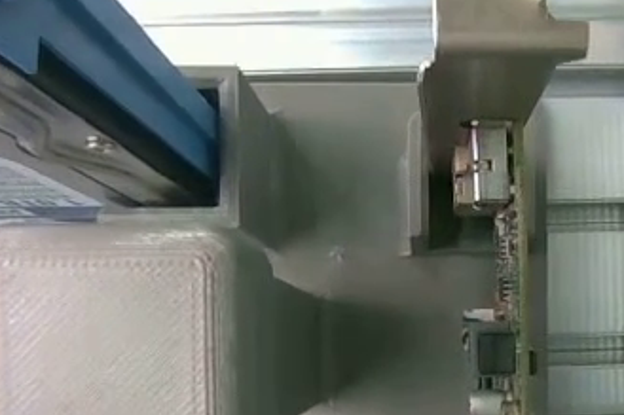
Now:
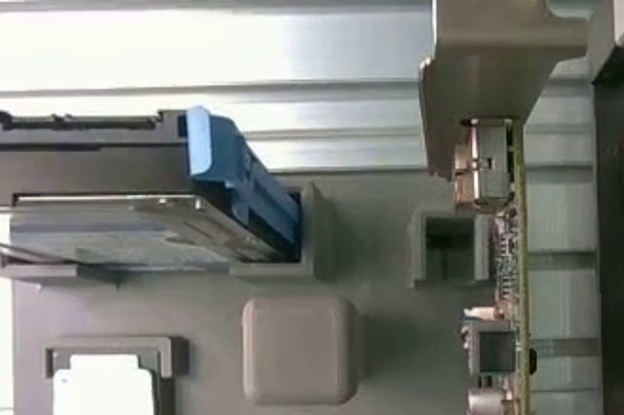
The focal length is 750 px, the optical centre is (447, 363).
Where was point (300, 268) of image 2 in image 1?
[218, 215]
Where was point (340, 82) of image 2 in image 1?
out of view
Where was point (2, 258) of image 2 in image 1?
out of view
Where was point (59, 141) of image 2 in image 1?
out of view
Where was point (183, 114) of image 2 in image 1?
out of view
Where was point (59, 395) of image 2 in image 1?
out of view
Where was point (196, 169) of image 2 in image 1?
out of view
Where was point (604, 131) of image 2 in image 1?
out of view
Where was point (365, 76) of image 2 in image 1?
out of view
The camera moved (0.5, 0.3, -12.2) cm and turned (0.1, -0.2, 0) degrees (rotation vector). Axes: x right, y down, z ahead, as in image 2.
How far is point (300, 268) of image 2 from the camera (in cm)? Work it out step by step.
Same point in image 1: (218, 215)
Lens distortion: small
Corrected for the turn = (218, 215) rotated by (-0.1, 0.2, 0) degrees = (221, 217)
Parallax in x = 221 − 300 = -79 px
Pixels from centre = 221 − 447 = -226 px
Depth = (focal length × move right − pixels from centre × move ahead) ÷ parallax = (750 × 0.5 − (-226) × (-12.2)) ÷ (-79) = (375 − 2757.2) ÷ (-79) = -2382.2 ÷ (-79) = 30.2 cm
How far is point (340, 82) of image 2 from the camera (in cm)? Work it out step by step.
Same point in image 1: out of view, so can't triangulate
Estimated depth ≈ 34.1 cm
